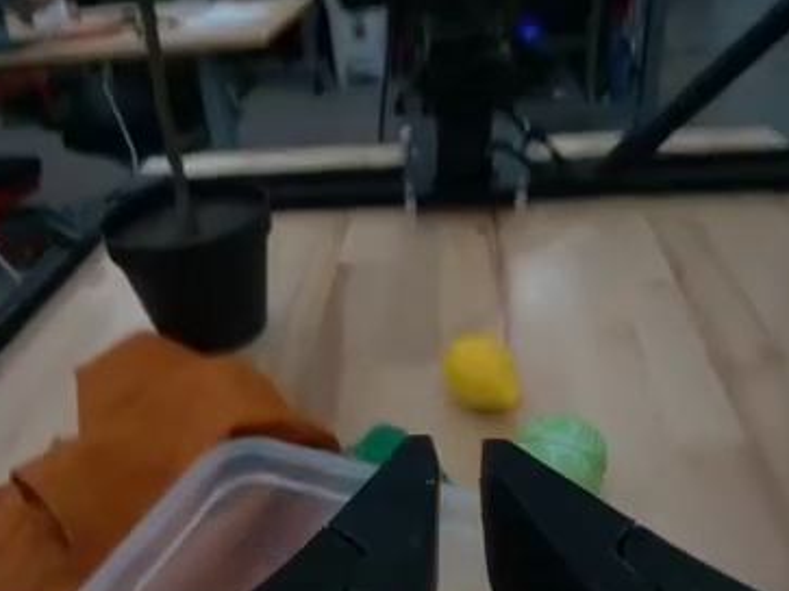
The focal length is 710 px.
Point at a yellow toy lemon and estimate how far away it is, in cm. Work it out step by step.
Pixel: (481, 372)
Edges: (471, 335), (490, 411)
Span in pixels = √((490 - 471)² + (411 - 335)²) = 78 px
Physical span ≈ 4.8 cm
Depth = focal length · physical span / span in pixels = 710 · 4.8 / 78 = 43.7 cm
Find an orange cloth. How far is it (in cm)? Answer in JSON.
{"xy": [3, 557], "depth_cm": 35.6}
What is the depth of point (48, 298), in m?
0.614
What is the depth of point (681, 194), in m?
0.691
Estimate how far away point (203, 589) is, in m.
0.314
